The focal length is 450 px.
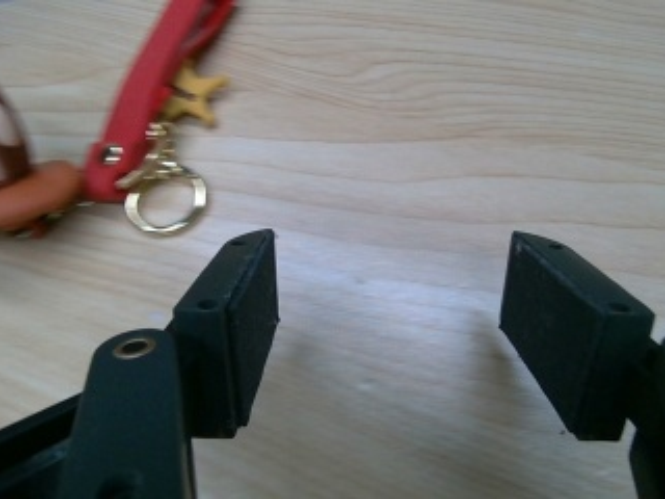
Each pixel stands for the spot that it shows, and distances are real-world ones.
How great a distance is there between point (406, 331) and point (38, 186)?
10.5 centimetres

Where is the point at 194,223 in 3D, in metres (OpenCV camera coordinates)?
(-0.041, -0.008, 0.136)

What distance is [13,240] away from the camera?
0.138 m

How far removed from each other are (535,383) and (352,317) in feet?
0.155

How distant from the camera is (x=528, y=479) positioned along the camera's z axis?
9.6 centimetres

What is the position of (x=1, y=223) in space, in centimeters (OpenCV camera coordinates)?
(-8.6, -0.7, 12.1)

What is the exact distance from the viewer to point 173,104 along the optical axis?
5.97 inches

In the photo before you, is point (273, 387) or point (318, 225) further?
point (318, 225)

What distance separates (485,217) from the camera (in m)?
0.129

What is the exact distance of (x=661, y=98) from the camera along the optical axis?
146mm

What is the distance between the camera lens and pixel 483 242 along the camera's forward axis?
125 mm

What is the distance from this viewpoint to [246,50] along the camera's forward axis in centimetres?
17.3

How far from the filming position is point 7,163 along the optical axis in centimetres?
12.0

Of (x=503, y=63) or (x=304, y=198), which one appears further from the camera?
(x=503, y=63)

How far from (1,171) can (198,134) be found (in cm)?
5.6

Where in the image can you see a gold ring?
[165,202]

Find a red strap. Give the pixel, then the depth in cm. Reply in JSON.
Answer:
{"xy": [158, 77], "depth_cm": 14.5}

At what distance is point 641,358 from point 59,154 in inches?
6.72

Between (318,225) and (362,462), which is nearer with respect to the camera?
(362,462)
